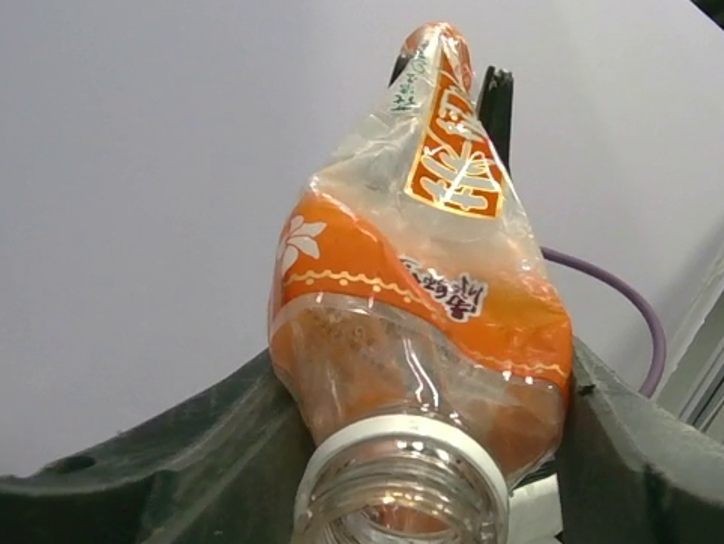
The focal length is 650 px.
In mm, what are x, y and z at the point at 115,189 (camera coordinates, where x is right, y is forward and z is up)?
(-249, 712, 85)

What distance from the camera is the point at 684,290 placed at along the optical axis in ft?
2.628

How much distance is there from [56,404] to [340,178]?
0.671 metres

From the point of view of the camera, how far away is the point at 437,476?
0.336 ft

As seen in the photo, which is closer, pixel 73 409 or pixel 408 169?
pixel 408 169

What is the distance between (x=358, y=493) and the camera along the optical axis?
0.100 meters

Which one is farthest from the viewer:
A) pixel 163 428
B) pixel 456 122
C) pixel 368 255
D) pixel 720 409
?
pixel 720 409

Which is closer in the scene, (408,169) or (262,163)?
(408,169)

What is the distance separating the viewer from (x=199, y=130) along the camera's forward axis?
0.712 metres

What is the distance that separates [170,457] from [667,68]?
0.840m

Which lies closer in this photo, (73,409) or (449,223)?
(449,223)

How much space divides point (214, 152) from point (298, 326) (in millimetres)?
624

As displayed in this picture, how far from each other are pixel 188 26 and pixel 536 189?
420 millimetres

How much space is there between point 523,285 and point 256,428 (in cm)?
5.8

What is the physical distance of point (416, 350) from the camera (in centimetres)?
11.5

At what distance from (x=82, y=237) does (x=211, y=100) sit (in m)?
0.193

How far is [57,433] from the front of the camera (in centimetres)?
71.7

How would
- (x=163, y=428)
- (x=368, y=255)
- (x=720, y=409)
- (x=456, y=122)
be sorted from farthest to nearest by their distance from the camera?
(x=720, y=409)
(x=456, y=122)
(x=368, y=255)
(x=163, y=428)

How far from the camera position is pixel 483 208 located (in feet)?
0.445

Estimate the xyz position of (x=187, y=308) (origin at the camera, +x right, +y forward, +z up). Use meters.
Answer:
(-0.179, 0.716, -0.038)

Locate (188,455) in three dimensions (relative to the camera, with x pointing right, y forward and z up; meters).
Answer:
(-0.020, 0.080, -0.022)

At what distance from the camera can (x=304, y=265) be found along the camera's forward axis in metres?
0.124

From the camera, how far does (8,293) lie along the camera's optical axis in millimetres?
713
